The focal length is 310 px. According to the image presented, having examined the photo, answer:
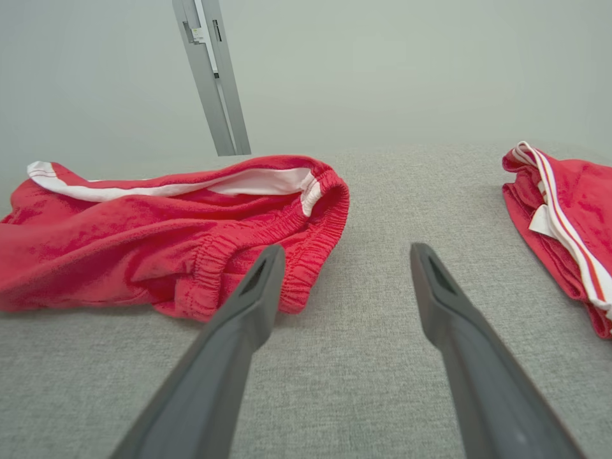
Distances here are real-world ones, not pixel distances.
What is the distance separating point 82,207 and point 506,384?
0.886 feet

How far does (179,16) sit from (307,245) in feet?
1.970

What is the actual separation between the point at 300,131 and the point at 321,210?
20.92 inches

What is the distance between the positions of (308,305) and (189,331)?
7.2 cm

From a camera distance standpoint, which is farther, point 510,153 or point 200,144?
point 200,144

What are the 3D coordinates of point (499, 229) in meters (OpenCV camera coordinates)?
(0.152, 0.000, 0.234)

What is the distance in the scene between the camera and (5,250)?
201 millimetres

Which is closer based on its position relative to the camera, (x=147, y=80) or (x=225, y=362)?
(x=225, y=362)

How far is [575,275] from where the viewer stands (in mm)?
178

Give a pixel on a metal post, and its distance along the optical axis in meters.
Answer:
(211, 76), 0.636 meters

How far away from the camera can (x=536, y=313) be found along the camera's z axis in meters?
0.174

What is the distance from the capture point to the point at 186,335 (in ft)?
0.621

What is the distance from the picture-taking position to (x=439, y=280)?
0.087 metres

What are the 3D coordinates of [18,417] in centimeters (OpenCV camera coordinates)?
(-14.7, 9.6, 16.4)

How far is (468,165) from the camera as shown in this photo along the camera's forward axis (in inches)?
13.04

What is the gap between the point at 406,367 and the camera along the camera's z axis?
160mm

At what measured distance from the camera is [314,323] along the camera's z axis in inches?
7.30

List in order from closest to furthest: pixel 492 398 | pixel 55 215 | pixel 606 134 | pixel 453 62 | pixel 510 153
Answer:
pixel 492 398
pixel 55 215
pixel 510 153
pixel 453 62
pixel 606 134

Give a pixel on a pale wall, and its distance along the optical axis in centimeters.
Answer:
[405,64], 60.2 centimeters
